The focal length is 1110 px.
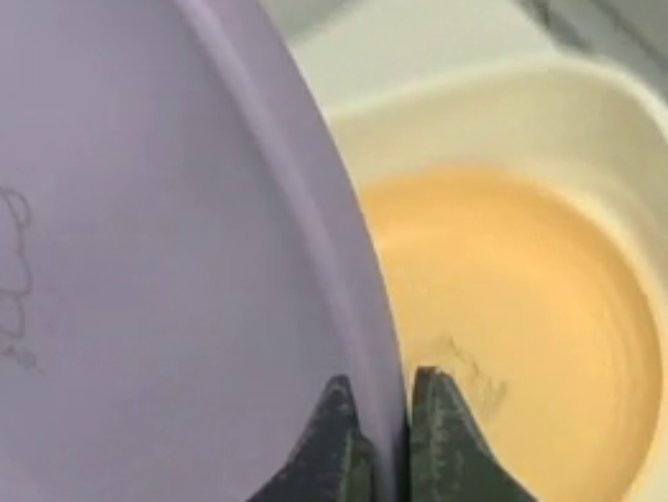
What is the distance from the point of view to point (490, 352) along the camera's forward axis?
1.675 ft

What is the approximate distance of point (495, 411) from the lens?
497mm

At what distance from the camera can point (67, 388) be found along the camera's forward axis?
189mm

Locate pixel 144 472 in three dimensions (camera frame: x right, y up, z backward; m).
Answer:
(-0.032, -0.037, -0.189)

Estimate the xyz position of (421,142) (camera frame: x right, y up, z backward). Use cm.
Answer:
(4.2, 5.1, -52.2)

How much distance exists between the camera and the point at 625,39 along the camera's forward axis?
0.615 meters

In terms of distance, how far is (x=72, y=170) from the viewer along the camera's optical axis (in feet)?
0.536

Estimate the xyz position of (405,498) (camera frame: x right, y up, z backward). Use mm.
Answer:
(7, -22, -99)

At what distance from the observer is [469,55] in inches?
24.11

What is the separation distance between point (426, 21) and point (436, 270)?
169 millimetres

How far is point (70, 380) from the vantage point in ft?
0.618

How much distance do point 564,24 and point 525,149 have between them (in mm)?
141

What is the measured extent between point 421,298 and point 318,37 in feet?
0.625

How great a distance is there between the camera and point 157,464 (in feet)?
0.608

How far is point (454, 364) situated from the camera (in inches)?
20.16

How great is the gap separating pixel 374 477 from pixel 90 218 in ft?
0.259
